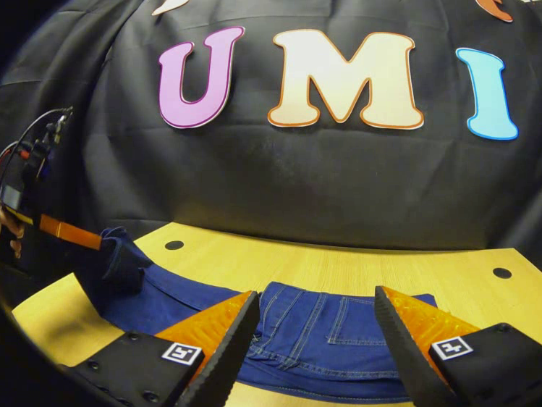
* **camera-to-point at column 220, row 77 distance:** 55.6 cm
* **camera-to-point at column 218, row 145 distance:** 62.0 cm
* **camera-to-point at column 221, row 137 distance:** 60.9 cm
* **camera-to-point at column 210, row 127 distance:** 61.0 cm
* **camera-to-point at column 405, row 269 distance:** 46.9 cm
* **camera-to-point at column 400, row 150 distance:** 47.2 cm
* **est. distance the point at column 221, row 137 to the point at column 218, row 145:** 2.7 cm
